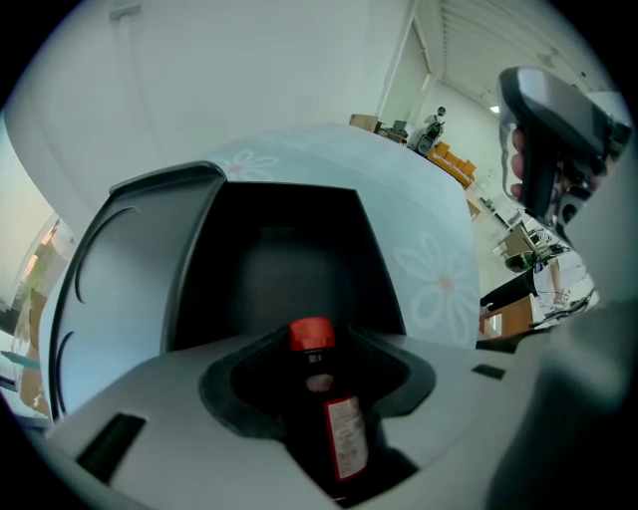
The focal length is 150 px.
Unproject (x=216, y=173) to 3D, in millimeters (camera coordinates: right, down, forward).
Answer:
(-81, -64, 97)

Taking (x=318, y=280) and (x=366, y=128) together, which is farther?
(x=366, y=128)

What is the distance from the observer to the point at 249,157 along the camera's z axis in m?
0.248

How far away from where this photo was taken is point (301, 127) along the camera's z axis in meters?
0.398

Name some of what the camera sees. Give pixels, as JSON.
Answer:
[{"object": "bottle", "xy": [329, 419]}]

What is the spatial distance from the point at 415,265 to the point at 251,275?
184 millimetres

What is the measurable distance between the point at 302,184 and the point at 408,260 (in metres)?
0.148

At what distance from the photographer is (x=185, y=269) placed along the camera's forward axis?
2.43 inches

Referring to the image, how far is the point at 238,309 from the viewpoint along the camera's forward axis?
0.114 meters

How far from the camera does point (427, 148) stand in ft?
8.473

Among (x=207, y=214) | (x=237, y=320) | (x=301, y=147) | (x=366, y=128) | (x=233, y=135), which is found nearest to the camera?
(x=207, y=214)

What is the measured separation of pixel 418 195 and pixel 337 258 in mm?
248

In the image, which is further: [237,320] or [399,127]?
[399,127]

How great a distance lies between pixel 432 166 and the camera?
16.47 inches

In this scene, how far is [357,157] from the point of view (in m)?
0.309

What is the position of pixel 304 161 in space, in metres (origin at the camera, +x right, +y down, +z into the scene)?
(-0.028, -0.176, 0.260)

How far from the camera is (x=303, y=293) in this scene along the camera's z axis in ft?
0.428

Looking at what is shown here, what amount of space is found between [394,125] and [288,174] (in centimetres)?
374.3
